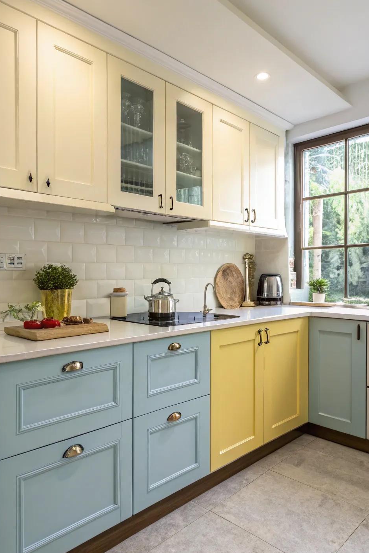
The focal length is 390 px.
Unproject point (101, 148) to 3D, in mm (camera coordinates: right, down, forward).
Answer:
(-420, -648, 1959)

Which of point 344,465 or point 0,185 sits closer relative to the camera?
point 0,185

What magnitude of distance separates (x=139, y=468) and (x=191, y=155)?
1.79 metres

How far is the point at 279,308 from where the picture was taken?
10.1 ft

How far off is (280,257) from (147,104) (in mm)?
1824

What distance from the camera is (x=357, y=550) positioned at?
1675mm

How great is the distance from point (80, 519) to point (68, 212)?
1.47 metres

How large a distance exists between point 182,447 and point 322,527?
74 centimetres

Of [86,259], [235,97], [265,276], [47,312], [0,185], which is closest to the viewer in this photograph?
[0,185]

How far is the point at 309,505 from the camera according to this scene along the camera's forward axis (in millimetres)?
1990

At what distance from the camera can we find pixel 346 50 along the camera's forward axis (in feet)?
8.23

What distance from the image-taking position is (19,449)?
4.39 ft

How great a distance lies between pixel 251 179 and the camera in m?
2.93

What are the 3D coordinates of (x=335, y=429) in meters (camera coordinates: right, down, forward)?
(1.05, 1.06, 2.71)

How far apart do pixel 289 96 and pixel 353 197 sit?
97 centimetres

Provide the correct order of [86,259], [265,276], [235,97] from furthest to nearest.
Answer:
[265,276], [235,97], [86,259]

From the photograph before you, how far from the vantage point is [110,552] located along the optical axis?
1.65 m

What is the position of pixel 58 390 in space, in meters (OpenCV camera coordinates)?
(-0.46, 0.42, 1.44)

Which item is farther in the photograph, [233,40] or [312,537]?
[233,40]

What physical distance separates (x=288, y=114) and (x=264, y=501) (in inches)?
109

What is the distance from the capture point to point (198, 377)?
1998 mm

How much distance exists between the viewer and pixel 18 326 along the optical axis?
184cm
